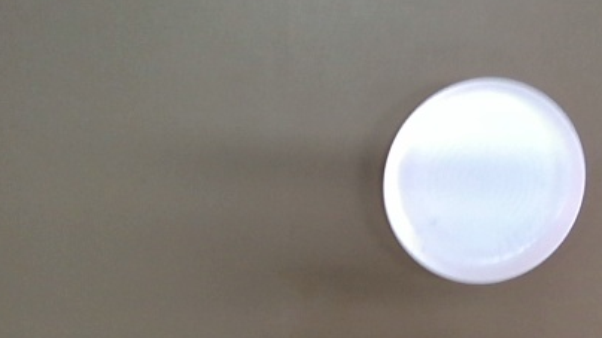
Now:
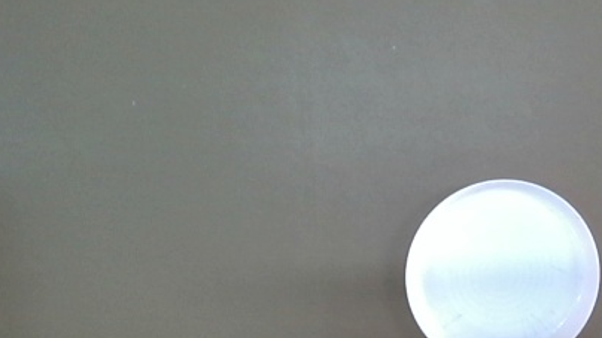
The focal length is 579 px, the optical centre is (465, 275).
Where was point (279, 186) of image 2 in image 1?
[246, 56]
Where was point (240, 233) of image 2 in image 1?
[198, 106]
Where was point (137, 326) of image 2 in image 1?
[70, 202]
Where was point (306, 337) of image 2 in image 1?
[268, 229]
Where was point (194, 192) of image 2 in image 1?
[142, 51]
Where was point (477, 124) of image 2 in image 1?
[477, 12]
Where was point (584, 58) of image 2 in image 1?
out of view
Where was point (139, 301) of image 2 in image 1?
[72, 174]
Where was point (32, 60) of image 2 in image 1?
out of view
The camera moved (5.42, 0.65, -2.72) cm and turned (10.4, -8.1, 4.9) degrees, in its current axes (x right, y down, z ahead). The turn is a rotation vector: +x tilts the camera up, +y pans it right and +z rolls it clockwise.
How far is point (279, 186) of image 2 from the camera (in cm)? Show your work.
In image 1: (246, 56)
Lens distortion: small
Corrected for the turn = (246, 56) rotated by (-10.4, 8.1, -4.9) degrees = (331, 190)
Shift in x = 331 - 279 = 52 px
Pixels from centre = 331 - 465 = -134 px
Depth = (focal length * move right - pixels from centre * move ahead) / shift = (579 * 5.42 - (-134) * (-2.72)) / 52 = (3138.18 - 364.48) / 52 = 2773.7 / 52 = 53.3 cm
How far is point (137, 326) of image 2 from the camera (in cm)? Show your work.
In image 1: (70, 202)
Lens distortion: small
Corrected for the turn = (70, 202) rotated by (-10.4, 8.1, -4.9) degrees = (180, 337)
Shift in x = 180 - 137 = 43 px
Pixels from centre = 180 - 465 = -285 px
Depth = (focal length * move right - pixels from centre * move ahead) / shift = (579 * 5.42 - (-285) * (-2.72)) / 43 = (3138.18 - 775.2) / 43 = 2362.98 / 43 = 55.0 cm
